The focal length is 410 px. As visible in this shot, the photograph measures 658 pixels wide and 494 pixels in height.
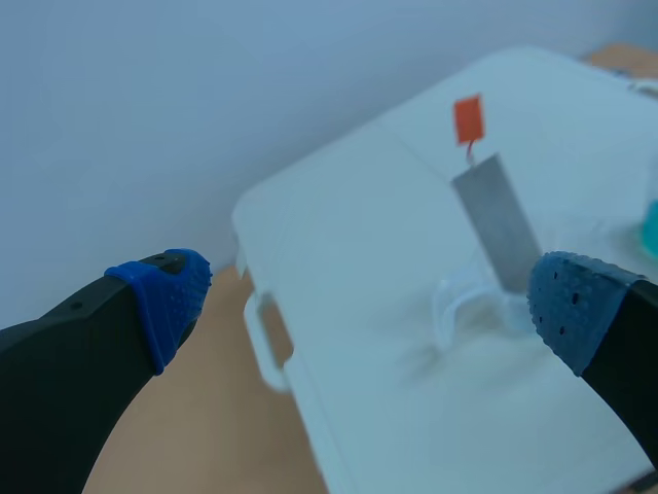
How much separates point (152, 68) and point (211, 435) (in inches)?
22.22

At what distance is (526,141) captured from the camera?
521 mm

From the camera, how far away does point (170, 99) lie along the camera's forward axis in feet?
2.147

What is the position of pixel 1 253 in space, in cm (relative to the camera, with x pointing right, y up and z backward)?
(-57.0, 0.2, -68.9)

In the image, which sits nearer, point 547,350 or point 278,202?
point 547,350

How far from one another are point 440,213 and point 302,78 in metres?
0.397

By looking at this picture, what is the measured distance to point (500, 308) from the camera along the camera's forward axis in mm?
385

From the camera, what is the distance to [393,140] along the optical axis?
61.8 centimetres

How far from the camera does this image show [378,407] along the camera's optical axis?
36.1 centimetres

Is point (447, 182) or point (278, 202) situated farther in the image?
point (278, 202)

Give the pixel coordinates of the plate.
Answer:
[499, 220]

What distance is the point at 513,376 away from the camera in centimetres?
34.2

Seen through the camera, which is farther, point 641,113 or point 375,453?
point 641,113

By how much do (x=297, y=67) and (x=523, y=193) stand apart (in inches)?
17.81

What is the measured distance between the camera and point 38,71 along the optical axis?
566 mm

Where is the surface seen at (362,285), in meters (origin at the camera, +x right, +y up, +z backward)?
(0.034, -0.035, -0.460)

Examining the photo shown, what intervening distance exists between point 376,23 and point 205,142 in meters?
0.373

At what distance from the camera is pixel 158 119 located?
66.6 cm
